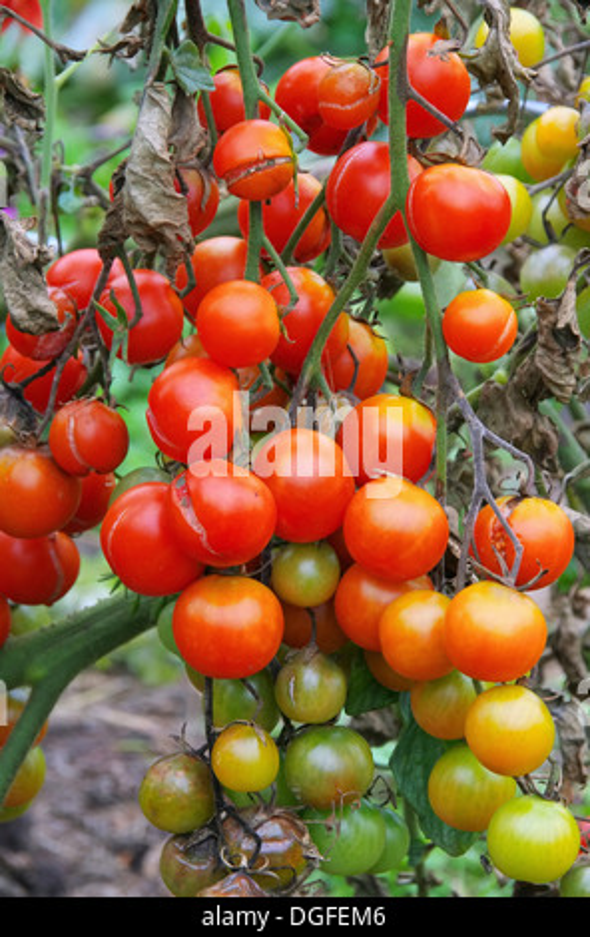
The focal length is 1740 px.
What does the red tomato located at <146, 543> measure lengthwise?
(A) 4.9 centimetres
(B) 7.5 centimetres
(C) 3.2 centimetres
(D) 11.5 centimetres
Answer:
(C)
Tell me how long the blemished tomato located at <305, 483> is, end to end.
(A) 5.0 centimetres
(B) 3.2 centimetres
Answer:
(B)
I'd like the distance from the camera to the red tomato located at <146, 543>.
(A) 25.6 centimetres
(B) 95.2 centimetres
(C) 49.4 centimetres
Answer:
(C)
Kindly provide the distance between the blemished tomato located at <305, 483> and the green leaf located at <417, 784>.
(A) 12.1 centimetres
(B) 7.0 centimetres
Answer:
(A)
